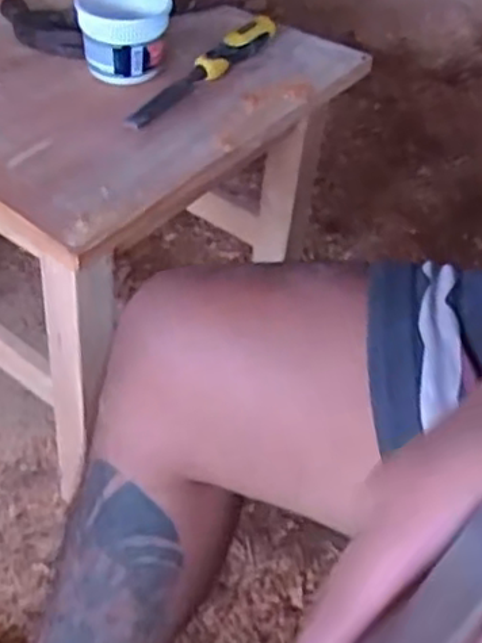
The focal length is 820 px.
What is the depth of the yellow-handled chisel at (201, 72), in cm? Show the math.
Opposite edges: (129, 124), (274, 20)
Actual span: about 18.3 cm
Span in the image = sqrt((274 - 129)^2 + (124 - 20)^2) = 178 px
Distance = focal length * actual span / span in the image = 820 * 18.3 / 178 = 84.3 cm
